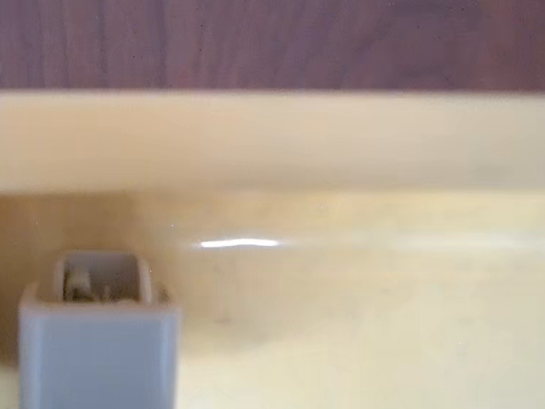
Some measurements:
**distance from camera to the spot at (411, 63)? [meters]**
That's 0.127m.

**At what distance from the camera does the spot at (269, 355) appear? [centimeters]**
About 12.8cm from the camera.

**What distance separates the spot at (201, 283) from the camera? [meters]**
About 0.119m from the camera.

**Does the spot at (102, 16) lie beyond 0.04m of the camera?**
Yes.

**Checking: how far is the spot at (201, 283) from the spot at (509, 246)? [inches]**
roughly 3.0in

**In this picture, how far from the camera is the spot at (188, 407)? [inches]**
Close to 4.9in.

